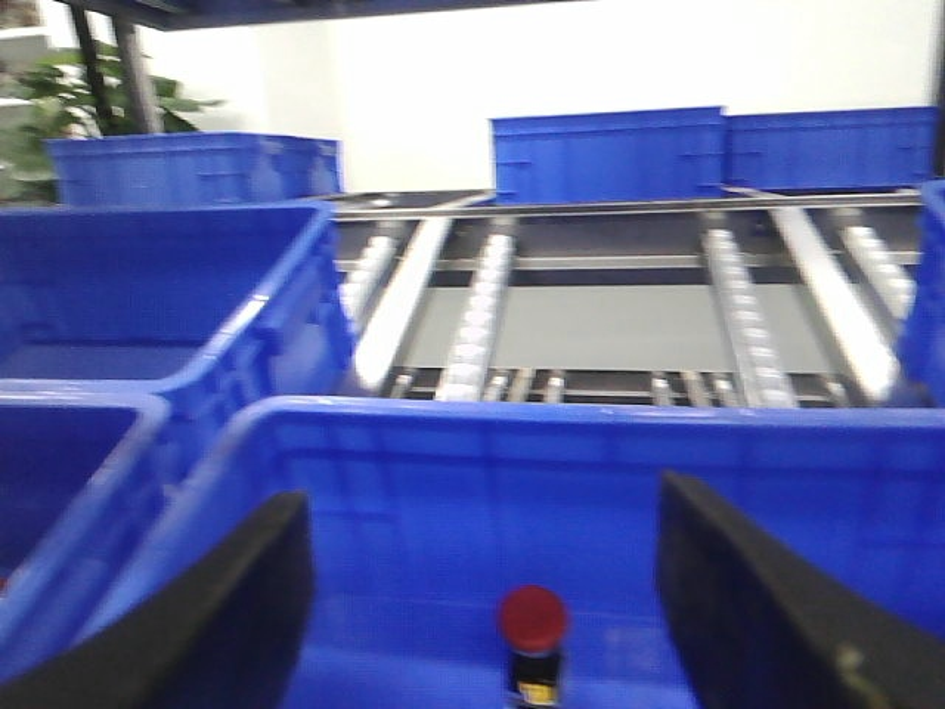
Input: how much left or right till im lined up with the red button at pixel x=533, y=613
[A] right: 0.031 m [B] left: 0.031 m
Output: [A]
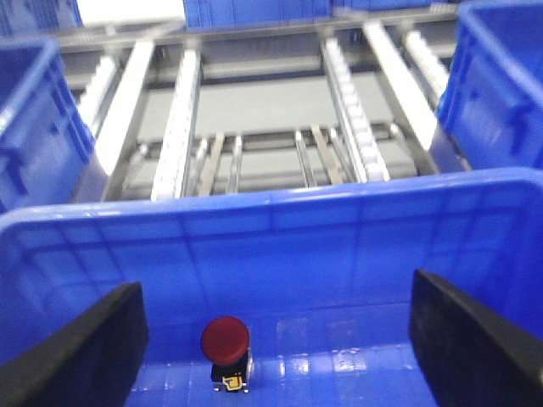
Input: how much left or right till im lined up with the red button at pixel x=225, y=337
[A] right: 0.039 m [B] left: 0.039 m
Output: [B]
